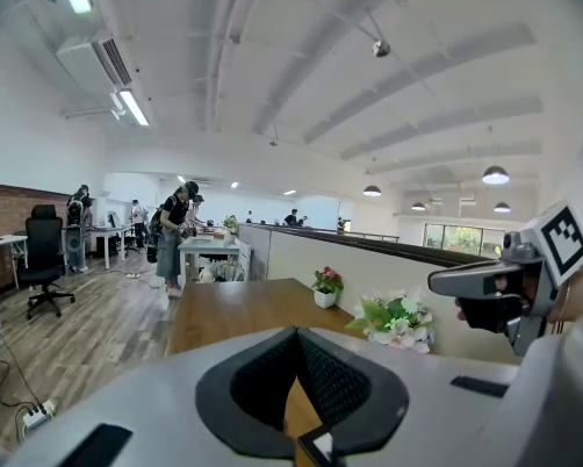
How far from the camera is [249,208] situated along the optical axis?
509.7 cm

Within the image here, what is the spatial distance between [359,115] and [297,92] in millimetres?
1441

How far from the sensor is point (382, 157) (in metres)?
4.604

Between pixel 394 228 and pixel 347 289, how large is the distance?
563.6cm

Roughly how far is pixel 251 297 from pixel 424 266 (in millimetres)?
632

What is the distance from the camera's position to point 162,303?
1758 millimetres

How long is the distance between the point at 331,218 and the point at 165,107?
518.6cm

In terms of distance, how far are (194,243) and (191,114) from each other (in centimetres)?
335.5

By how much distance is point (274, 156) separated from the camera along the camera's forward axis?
461.9cm

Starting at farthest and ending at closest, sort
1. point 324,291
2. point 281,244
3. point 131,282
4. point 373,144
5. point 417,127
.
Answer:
point 373,144
point 417,127
point 131,282
point 281,244
point 324,291

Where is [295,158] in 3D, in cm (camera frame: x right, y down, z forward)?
(11.6, -215.1, 481.5)

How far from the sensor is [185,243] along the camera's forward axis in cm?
186.9

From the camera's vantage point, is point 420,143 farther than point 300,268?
Yes

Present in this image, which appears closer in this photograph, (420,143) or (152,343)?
(152,343)

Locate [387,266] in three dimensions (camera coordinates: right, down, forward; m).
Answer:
(0.297, 0.101, 0.495)

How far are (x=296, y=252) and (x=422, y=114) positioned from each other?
401.5cm

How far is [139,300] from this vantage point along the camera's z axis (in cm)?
170.7

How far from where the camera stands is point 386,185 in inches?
222.29

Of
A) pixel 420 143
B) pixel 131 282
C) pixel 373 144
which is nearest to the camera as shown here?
pixel 131 282

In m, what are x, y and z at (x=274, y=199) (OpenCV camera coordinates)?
(-0.512, -1.051, 5.280)

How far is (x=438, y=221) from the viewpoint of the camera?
448.1 cm

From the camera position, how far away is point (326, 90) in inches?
109.55

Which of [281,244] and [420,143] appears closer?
[281,244]
